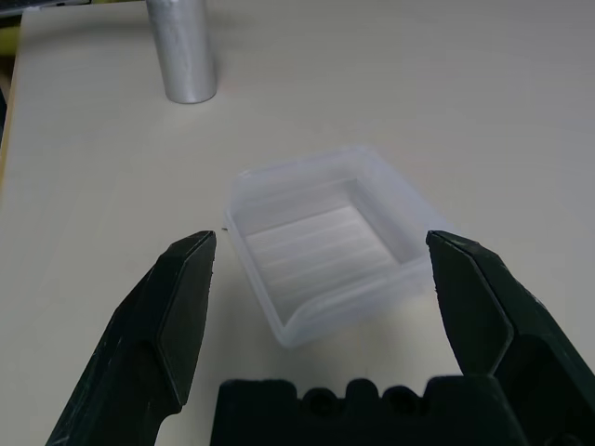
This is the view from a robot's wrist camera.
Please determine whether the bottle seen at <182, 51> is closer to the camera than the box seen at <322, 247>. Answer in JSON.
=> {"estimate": false}
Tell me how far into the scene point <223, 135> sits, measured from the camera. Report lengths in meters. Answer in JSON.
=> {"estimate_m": 0.325}
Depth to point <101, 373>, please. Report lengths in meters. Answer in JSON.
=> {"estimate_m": 0.072}
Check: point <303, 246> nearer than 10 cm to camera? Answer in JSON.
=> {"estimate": false}
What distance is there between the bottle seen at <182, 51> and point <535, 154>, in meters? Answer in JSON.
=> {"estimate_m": 0.328}
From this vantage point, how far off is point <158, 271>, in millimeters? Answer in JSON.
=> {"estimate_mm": 98}
